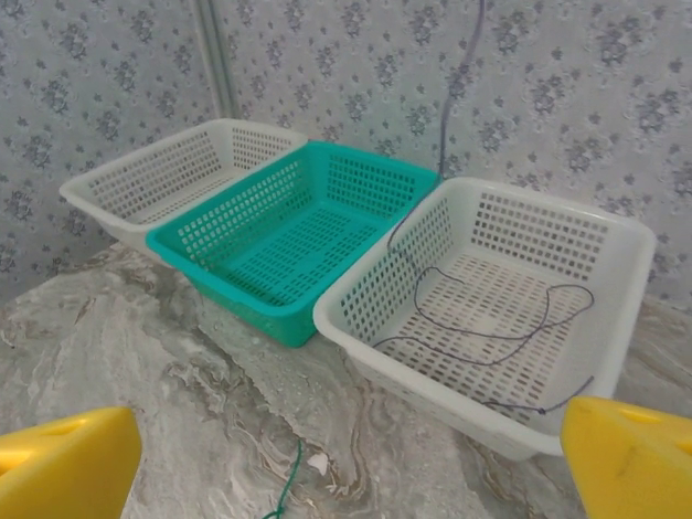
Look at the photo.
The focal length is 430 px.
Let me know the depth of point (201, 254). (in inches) 24.1in.
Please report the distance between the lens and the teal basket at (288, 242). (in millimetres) 689mm.
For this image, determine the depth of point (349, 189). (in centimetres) 73.3cm.
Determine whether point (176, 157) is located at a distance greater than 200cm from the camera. Nope.
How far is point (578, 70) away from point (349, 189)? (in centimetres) 37.1cm.
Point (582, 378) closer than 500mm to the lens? Yep.
